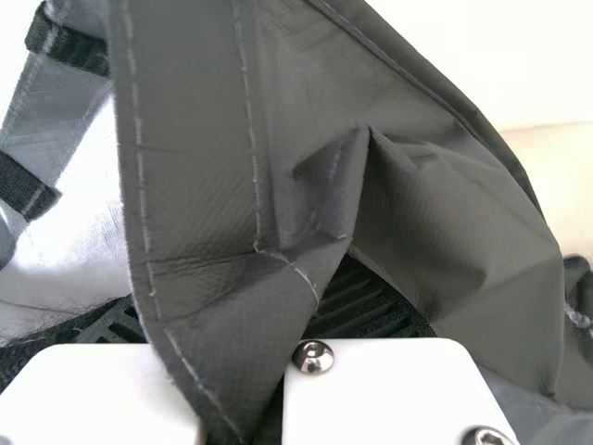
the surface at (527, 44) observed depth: 28 centimetres
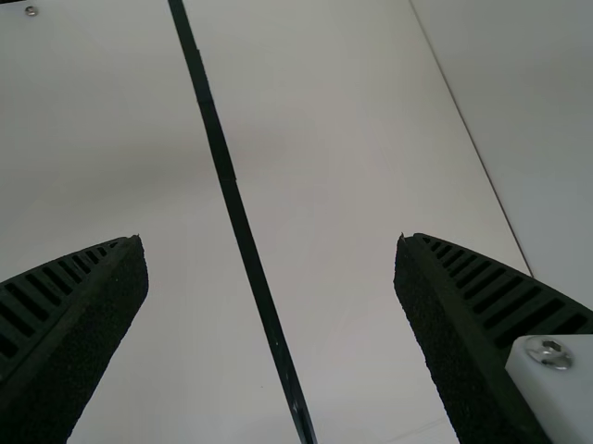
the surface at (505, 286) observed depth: 8 centimetres
